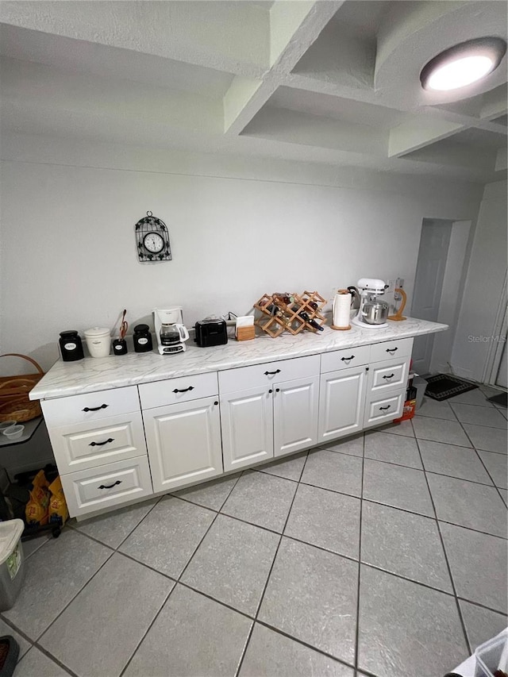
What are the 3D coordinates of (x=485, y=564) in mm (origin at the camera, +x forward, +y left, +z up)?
(1446, -1194, -1167)

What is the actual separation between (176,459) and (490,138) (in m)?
3.52

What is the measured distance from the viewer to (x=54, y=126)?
1591 millimetres

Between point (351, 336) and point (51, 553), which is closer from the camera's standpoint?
point (51, 553)

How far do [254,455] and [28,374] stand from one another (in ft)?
5.43

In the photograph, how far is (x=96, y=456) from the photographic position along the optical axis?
1.61 metres

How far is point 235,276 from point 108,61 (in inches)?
54.9

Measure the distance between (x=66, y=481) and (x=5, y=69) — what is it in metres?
2.14

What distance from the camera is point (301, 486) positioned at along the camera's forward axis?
1.97 meters

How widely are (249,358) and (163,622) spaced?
133cm

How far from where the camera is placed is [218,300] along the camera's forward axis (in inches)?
91.4

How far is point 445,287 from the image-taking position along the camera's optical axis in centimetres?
347

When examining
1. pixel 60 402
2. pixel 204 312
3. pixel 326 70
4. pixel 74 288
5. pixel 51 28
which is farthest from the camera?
pixel 204 312

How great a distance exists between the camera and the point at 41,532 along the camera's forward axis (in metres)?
1.65

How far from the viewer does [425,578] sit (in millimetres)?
1393

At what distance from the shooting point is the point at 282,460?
2.23m

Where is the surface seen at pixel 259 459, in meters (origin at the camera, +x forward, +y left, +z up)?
(2.05, -0.04, -0.89)

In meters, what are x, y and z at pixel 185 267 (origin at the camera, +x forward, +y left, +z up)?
(2.16, 0.53, 0.55)

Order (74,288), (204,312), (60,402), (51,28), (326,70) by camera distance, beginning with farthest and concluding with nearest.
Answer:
(204,312)
(74,288)
(60,402)
(326,70)
(51,28)

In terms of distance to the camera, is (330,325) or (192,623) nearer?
(192,623)

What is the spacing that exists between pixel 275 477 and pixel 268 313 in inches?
48.8

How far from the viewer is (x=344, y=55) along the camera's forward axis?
4.09 feet

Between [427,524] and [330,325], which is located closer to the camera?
[427,524]
